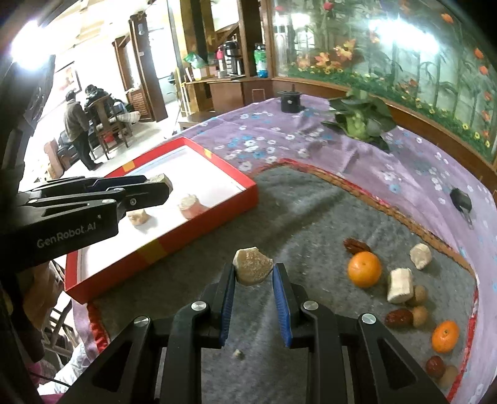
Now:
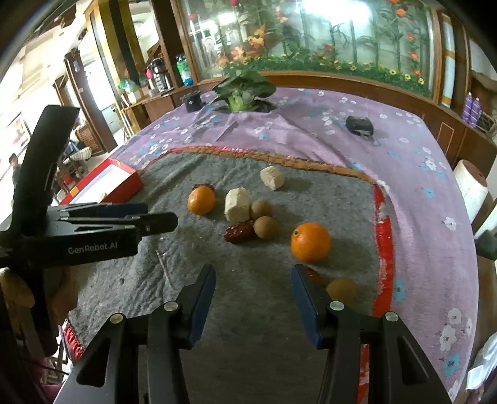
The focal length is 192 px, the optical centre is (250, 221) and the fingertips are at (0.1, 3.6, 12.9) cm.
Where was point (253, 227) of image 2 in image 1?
[413, 316]
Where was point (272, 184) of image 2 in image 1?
[421, 264]
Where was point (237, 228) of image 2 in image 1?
[403, 317]
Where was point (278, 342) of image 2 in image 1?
out of view
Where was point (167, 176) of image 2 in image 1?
[296, 204]
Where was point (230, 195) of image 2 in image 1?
[400, 277]
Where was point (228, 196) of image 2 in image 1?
[397, 277]
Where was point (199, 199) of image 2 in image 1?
[373, 272]
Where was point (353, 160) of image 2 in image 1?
[460, 244]
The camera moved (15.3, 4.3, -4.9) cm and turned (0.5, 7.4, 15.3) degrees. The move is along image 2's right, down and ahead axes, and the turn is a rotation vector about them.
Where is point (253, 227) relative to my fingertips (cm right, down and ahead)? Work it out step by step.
In image 1: (413, 316)
Lens distortion: too large to triangulate
Depth by eye ~ 18.4 cm
Right of the camera = (x - centre x) * depth / focal length = (253 - 250) * 18.4 / 192 = 0.3 cm
Down from the camera = (y - centre y) * depth / focal length = (227 - 221) * 18.4 / 192 = 0.6 cm
Offset = (right, down, depth) - fingertips = (0.3, 0.6, 18.4) - (0.1, 3.6, 12.9) = (0.2, -3.0, 5.5) cm
Between the fingers? no
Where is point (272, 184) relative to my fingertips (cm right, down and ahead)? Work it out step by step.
In image 1: (421, 264)
Lens distortion: too large to triangulate
Depth by eye ~ 22.0 cm
Right of the camera = (x - centre x) * depth / focal length = (272 - 250) * 22.0 / 192 = 2.5 cm
Down from the camera = (y - centre y) * depth / focal length = (184 - 221) * 22.0 / 192 = -4.2 cm
Offset = (right, down, depth) - fingertips = (2.5, -4.2, 22.0) - (0.1, 3.6, 12.9) = (2.4, -7.8, 9.1) cm
Between the fingers? no
